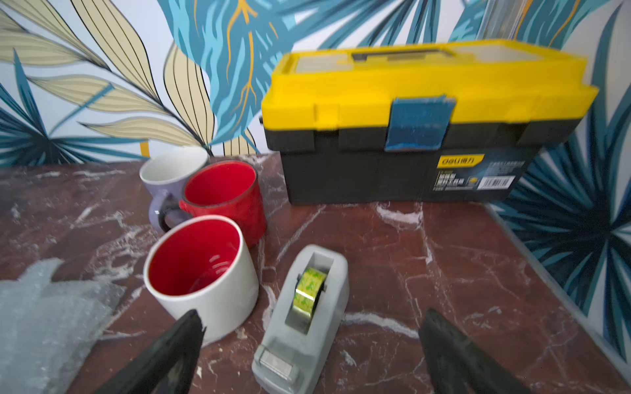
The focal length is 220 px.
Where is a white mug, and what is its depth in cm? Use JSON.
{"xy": [200, 273], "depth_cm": 25.9}
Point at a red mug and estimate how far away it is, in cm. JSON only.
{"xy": [222, 190], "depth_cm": 31.1}
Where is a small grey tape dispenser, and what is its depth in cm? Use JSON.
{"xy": [292, 352], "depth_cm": 18.4}
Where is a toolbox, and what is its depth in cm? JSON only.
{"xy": [430, 122], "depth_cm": 24.6}
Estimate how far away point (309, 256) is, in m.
0.226
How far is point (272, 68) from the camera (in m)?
0.412
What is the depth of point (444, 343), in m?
0.079
